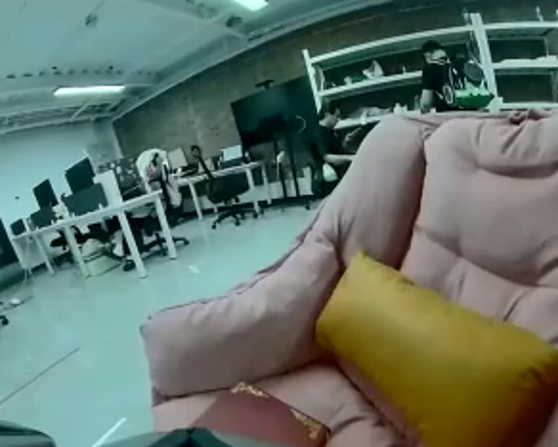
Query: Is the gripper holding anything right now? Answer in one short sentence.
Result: No, the gripper doesn't appear to be holding anything.
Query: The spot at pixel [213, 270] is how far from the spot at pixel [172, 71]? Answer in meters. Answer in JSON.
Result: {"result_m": 4.08}
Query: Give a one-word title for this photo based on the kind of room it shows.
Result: Office
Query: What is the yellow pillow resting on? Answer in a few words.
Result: on the pink armchair
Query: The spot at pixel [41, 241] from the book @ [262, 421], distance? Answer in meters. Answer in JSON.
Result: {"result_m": 4.59}
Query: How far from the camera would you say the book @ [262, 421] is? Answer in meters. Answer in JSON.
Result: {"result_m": 0.36}
